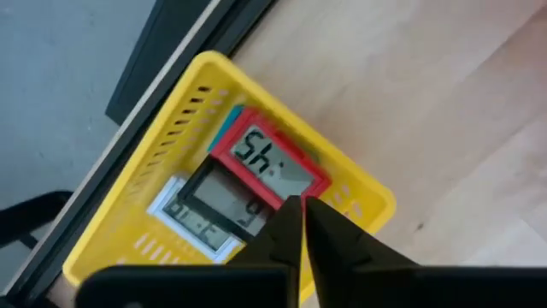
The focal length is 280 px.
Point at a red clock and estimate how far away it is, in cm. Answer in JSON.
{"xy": [276, 168], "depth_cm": 15.2}
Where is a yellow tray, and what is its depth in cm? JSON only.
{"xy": [126, 238], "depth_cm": 18.8}
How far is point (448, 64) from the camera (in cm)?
15.3
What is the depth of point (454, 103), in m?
0.159
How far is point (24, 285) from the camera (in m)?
0.222
